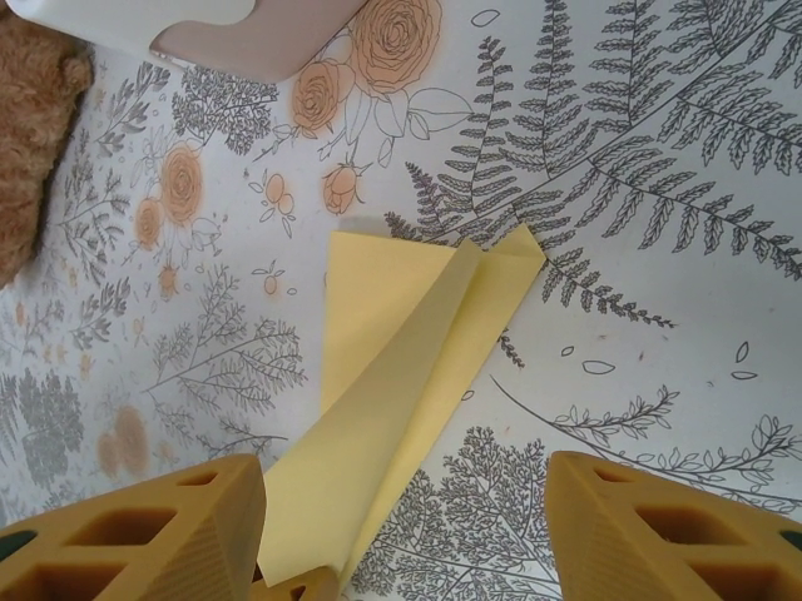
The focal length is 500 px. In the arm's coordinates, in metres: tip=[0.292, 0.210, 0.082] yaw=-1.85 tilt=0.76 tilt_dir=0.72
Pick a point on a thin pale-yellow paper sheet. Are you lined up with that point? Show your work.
Thin pale-yellow paper sheet: at (419, 312)
Going straight down, the gripper lands at: (548, 399)
Error right in the image ≈ -0.035 m
Error up in the image ≈ 0.025 m
Image right, in the arm's axes = (cos(yaw), sin(yaw)) = (cos(-1.85), sin(-1.85)) = (-0.276, -0.961)
Image up, in the arm's axes = (-sin(yaw), cos(yaw)) = (0.961, -0.276)
Move = error right × image right + error up × image up = -0.035 × (-0.276, -0.961) + 0.025 × (0.961, -0.276) = (0.034, 0.027) m
New position = tip + move = (0.292, 0.210) + (0.034, 0.027) = (0.326, 0.237) m
Length of the move = √(0.034² + 0.027²) = 0.043 m
Lined up (within 0.02 m)? 0.043 ≥ 0.02, so no
